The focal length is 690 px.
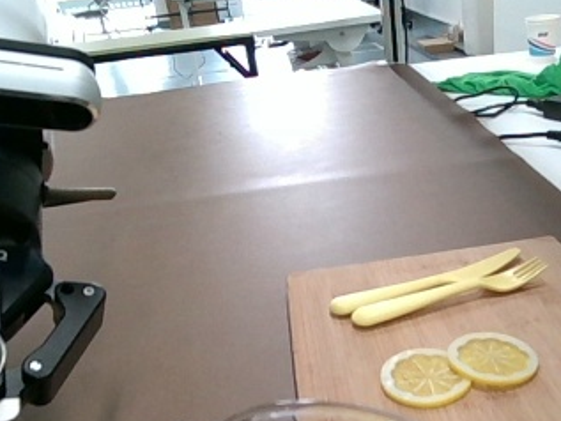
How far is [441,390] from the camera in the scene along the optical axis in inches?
15.69

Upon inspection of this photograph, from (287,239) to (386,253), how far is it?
0.114 meters

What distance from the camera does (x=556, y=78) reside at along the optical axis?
112.4 cm

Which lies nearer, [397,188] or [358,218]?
[358,218]

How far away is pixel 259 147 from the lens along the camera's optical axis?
1.051 m

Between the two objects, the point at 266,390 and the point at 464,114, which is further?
the point at 464,114

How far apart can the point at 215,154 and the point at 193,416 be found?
2.069 ft

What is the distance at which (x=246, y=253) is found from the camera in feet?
2.249

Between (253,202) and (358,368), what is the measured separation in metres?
0.409

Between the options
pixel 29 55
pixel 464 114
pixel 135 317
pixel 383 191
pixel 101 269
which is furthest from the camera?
pixel 464 114

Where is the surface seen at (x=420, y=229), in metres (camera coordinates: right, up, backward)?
(0.142, -0.019, -0.682)

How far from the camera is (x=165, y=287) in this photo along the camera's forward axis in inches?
25.26

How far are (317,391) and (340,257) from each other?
0.772ft

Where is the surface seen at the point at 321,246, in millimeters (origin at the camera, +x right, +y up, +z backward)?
(41, -36, -678)

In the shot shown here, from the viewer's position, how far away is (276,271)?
640 millimetres

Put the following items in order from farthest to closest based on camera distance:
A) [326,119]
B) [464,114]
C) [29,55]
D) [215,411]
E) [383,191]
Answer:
[326,119]
[464,114]
[383,191]
[215,411]
[29,55]

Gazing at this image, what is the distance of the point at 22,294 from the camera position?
327mm

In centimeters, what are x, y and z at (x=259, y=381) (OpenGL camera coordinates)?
(-1.4, -11.9, -47.5)

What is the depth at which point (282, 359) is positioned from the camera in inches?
19.57

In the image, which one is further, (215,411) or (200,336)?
(200,336)

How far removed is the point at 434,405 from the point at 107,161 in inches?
31.47

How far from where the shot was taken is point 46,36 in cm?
38.8

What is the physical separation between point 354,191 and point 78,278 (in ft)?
1.050
